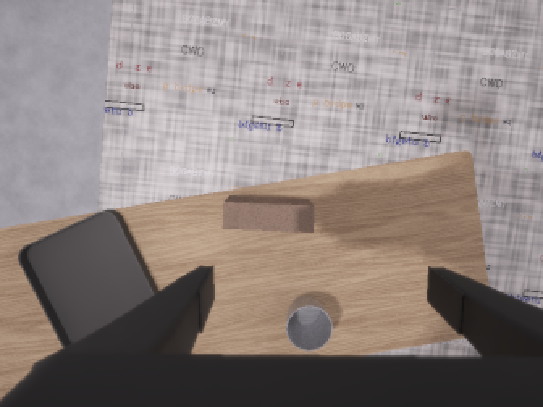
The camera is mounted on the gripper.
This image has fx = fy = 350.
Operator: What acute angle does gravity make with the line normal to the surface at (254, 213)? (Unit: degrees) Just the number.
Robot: 0
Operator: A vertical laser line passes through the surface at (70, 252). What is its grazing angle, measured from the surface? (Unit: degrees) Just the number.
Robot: 90
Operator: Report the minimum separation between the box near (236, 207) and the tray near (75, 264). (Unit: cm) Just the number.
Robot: 10.3
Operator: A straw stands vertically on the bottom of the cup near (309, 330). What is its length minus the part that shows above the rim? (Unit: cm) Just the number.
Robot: 4.0
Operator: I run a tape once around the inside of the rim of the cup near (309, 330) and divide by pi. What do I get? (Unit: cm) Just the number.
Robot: 4.3
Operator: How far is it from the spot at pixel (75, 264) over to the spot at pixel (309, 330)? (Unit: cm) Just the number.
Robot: 26.2
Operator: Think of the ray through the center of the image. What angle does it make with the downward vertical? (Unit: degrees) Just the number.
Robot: 8
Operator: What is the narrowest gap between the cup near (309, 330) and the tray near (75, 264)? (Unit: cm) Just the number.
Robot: 13.1
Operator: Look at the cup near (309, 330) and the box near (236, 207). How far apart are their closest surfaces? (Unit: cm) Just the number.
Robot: 7.4
